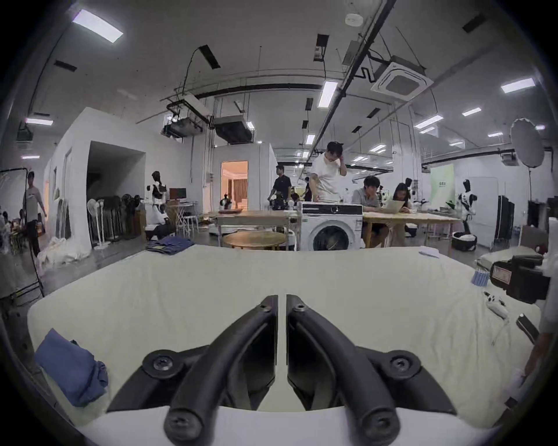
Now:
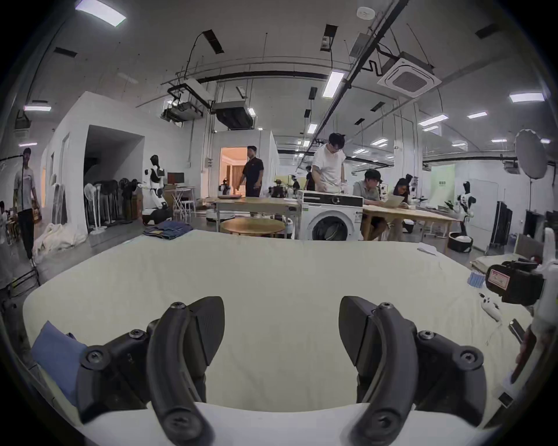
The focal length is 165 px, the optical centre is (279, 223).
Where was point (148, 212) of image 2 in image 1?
[151, 228]
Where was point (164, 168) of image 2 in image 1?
[166, 184]
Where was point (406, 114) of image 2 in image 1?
[401, 118]
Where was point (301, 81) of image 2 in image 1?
[296, 93]
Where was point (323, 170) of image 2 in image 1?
[321, 178]
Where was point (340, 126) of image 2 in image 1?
[338, 135]
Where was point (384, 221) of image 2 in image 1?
[386, 227]
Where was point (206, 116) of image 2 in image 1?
[206, 131]
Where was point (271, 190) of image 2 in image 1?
[272, 202]
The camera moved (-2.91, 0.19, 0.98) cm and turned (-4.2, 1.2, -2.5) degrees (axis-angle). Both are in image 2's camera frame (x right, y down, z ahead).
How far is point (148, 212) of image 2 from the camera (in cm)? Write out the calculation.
Same point in image 1: (151, 228)
Lens distortion: too large to triangulate
Depth: about 282.2 cm
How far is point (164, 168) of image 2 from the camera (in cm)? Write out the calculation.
Same point in image 1: (166, 184)
Lens distortion: too large to triangulate
Depth: about 432.1 cm
